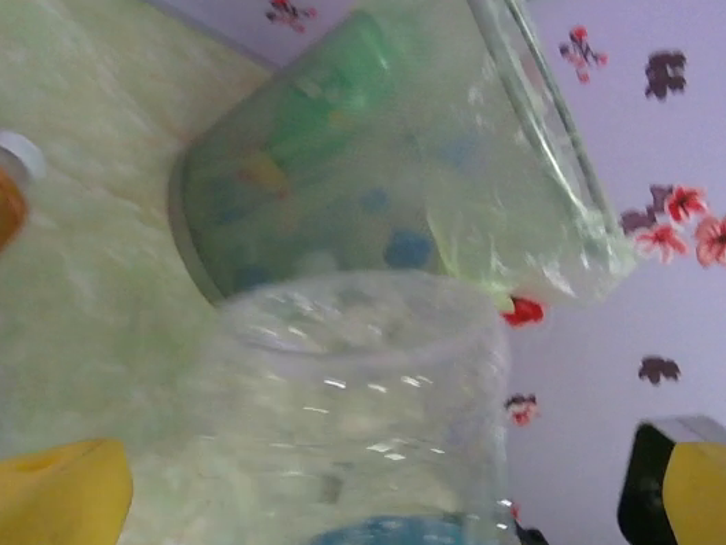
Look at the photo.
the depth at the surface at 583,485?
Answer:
About 610 mm.
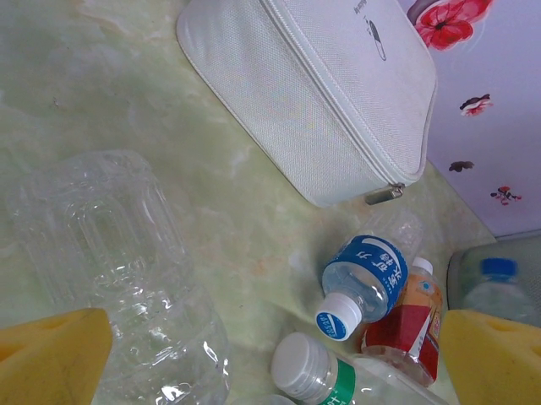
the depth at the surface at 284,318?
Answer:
About 262 mm.
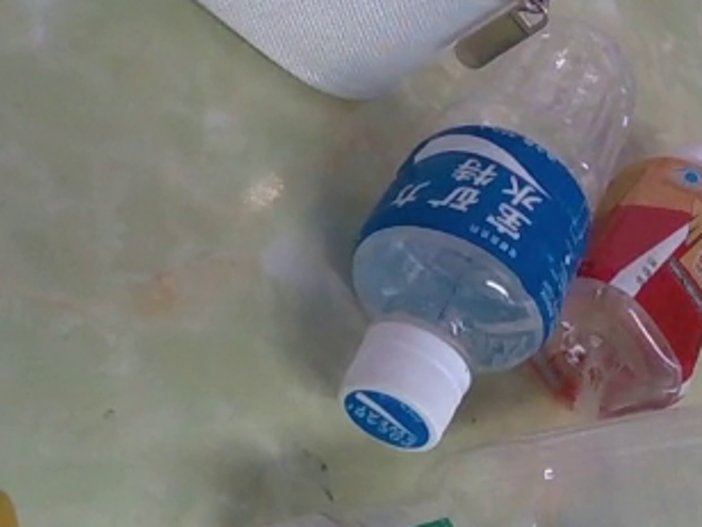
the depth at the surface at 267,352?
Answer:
About 260 mm.
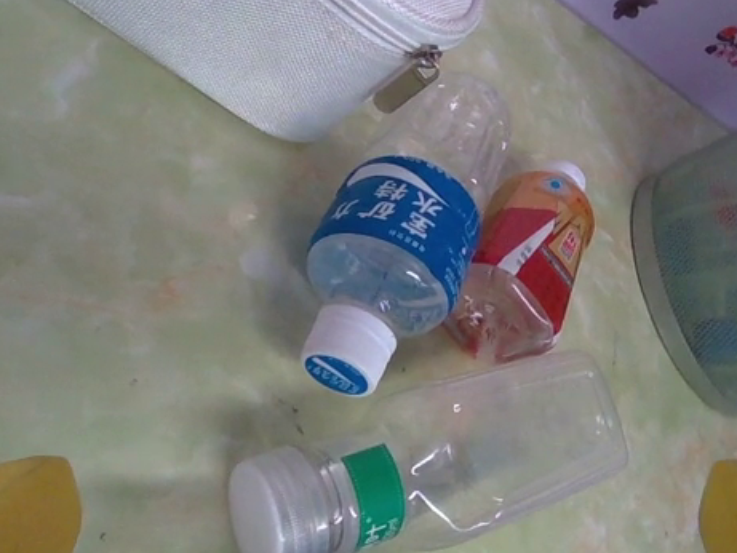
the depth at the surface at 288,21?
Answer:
About 221 mm.
